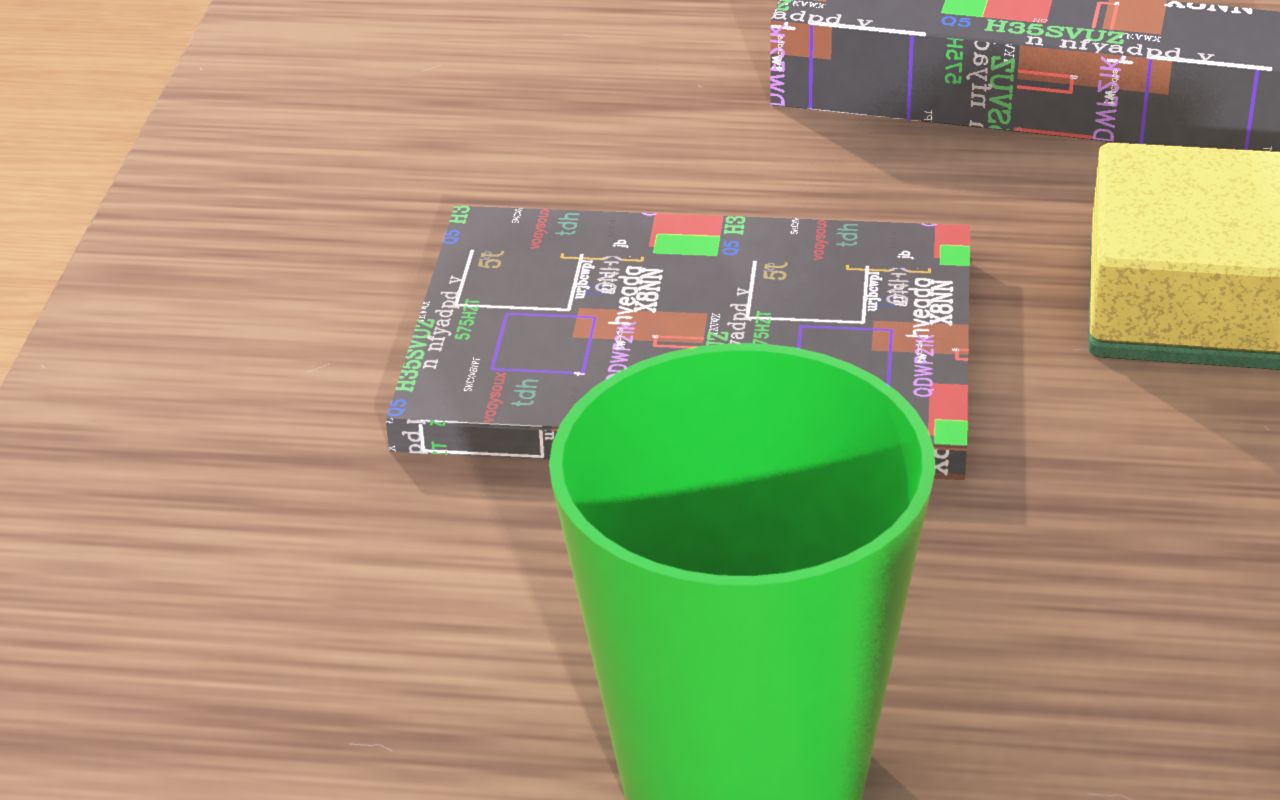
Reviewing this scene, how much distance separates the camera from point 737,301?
795 millimetres

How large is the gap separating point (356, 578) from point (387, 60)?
0.309 meters

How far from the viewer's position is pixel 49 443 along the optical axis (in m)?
0.766

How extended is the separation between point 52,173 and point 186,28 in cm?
32.1

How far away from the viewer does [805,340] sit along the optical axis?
2.550 ft

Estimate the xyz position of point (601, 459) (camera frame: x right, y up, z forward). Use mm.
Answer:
(-10, -15, 605)

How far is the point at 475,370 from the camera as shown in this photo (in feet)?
2.525

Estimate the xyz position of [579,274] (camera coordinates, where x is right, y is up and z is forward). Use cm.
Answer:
(-2.0, 4.2, 81.1)

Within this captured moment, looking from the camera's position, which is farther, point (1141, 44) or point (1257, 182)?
point (1141, 44)

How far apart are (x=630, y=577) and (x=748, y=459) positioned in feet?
0.278

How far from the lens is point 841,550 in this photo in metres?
0.627

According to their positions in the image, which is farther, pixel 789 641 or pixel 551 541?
pixel 551 541

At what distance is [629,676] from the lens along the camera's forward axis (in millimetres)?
581

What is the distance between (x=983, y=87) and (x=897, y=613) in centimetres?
35.8

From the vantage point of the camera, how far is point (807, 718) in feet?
1.897

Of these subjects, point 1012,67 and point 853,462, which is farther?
point 1012,67

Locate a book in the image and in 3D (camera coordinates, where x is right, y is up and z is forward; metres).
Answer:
(664, 290), at (0.008, 0.036, 0.802)

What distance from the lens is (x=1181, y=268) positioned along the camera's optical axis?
76.0 centimetres
